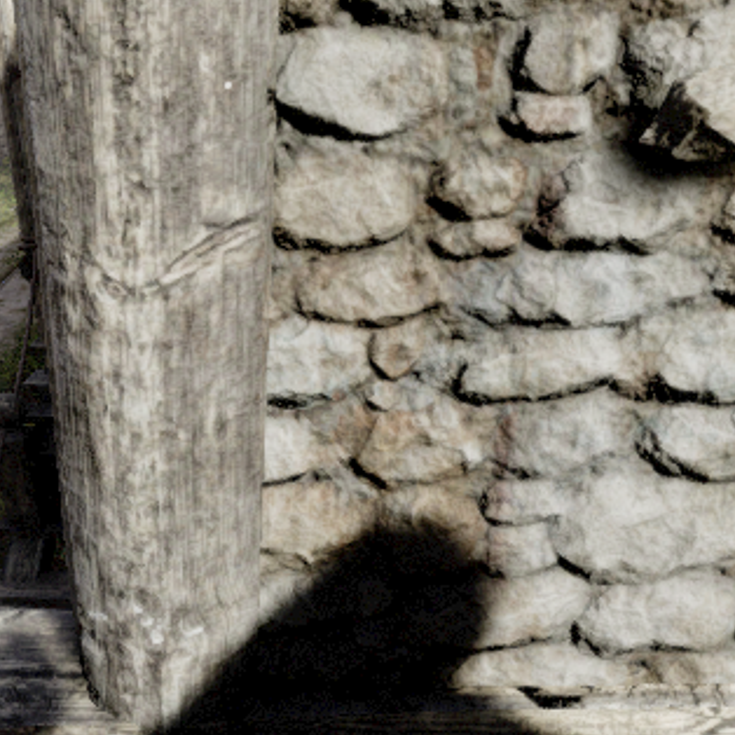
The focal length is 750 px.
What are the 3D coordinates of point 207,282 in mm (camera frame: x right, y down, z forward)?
(-318, -160, 1451)

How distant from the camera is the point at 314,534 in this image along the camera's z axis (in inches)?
69.9

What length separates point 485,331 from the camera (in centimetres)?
166

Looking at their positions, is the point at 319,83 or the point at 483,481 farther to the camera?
the point at 483,481

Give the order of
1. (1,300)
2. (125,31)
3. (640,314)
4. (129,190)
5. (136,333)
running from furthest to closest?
(1,300), (640,314), (136,333), (129,190), (125,31)

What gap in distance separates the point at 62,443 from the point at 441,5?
1.15m

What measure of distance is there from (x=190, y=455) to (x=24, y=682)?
1.01 m

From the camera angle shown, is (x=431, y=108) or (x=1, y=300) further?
(x=1, y=300)

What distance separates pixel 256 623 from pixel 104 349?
819mm

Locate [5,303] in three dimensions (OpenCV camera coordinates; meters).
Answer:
(-9.65, -1.71, 18.91)

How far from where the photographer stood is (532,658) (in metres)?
1.94

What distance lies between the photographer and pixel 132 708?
1.79 metres

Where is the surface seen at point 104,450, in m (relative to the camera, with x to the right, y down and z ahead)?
(-0.57, 0.18, 1.54)

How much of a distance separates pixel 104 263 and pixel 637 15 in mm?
1046

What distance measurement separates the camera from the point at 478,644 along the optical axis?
1914mm

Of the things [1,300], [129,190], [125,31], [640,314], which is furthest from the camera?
[1,300]

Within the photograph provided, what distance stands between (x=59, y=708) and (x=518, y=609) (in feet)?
4.09

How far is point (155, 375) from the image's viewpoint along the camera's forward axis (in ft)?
4.85

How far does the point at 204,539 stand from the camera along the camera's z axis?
5.40 feet

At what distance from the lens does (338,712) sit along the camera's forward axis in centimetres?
186

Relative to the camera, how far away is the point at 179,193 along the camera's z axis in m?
1.37

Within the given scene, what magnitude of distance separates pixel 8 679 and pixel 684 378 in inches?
75.2

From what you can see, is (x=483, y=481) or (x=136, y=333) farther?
(x=483, y=481)
